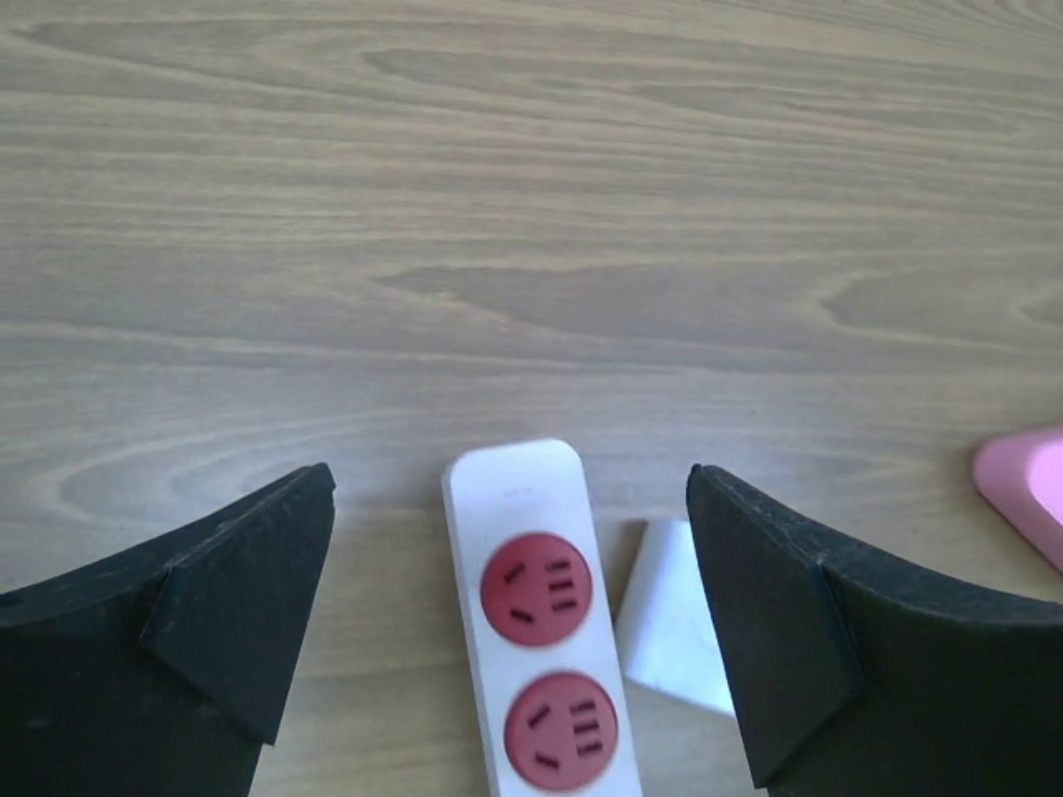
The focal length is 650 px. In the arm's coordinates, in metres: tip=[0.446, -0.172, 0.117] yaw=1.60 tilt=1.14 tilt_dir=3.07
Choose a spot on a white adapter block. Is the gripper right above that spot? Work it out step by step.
White adapter block: pixel (507, 490)
Spot straight below the gripper: (477, 503)
Error right in the picture: about 0.009 m
Error up in the picture: about 0.005 m
Picture right, in the arm's axes = (cos(yaw), sin(yaw)) = (cos(1.60), sin(1.60)) = (-0.029, 1.000)
Picture up, in the arm's axes = (-sin(yaw), cos(yaw)) = (-1.000, -0.029)
Move = error right * picture right + error up * picture up = 0.009 * (-0.029, 1.000) + 0.005 * (-1.000, -0.029) = (-0.005, 0.009) m
Target = tip + move = (0.446, -0.172) + (-0.005, 0.009) = (0.441, -0.163) m
Distance to move = sqrt((-0.005)^2 + 0.009^2) = 0.010 m
Lined up (within 0.02 m)? 0.010 < 0.02, so yes
